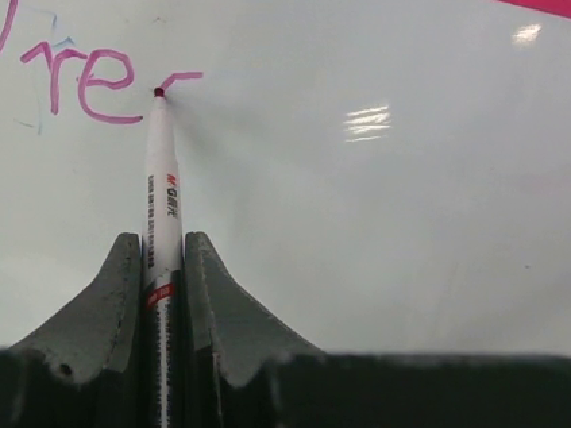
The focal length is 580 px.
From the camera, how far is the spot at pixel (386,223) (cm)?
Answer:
20.2 cm
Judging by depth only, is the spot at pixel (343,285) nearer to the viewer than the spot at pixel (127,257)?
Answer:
no
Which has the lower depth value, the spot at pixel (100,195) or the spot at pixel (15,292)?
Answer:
the spot at pixel (100,195)
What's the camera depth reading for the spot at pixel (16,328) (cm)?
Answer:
27.4 cm
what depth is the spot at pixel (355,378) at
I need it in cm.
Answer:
3.6 cm
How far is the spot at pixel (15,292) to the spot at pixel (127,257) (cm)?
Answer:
16.8 cm
